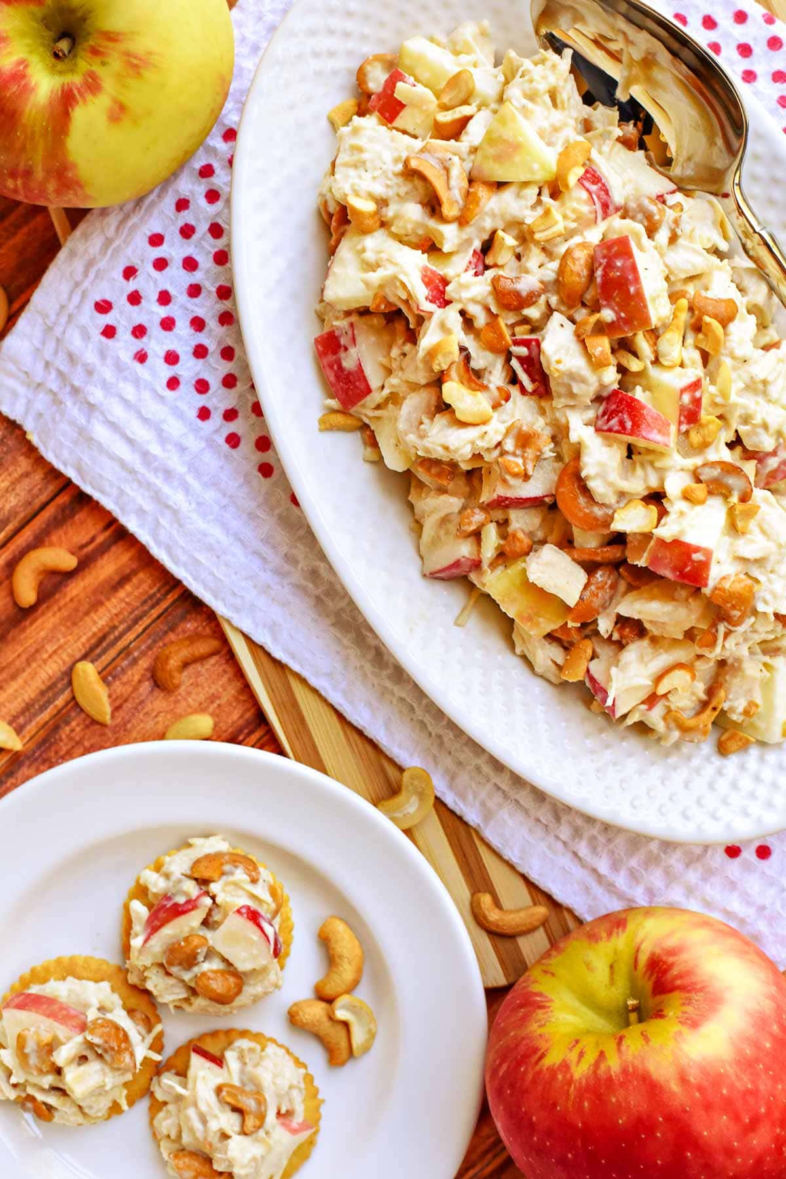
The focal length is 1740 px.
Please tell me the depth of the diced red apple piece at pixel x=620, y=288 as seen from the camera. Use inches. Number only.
17.8
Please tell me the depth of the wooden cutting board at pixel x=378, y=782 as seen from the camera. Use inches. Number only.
20.0
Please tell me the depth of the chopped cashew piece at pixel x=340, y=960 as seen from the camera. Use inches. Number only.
19.7
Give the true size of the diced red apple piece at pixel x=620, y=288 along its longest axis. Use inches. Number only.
1.0
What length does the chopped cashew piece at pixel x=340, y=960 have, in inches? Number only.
0.9
